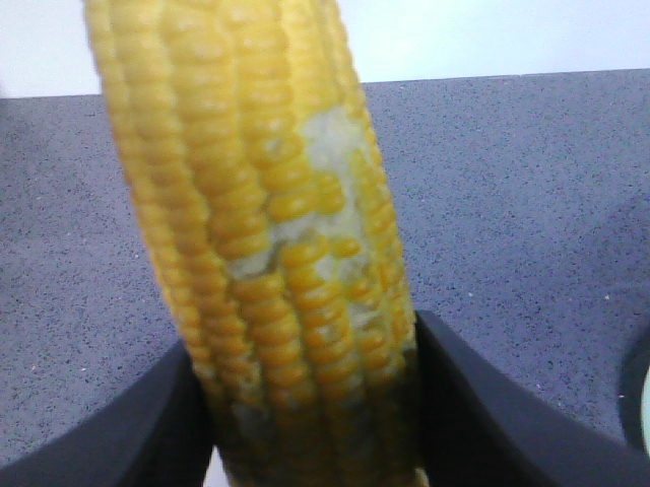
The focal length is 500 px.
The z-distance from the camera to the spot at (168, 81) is 0.072 metres.
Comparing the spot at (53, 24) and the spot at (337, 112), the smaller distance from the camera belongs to the spot at (337, 112).
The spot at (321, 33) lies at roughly 0.079 metres from the camera.
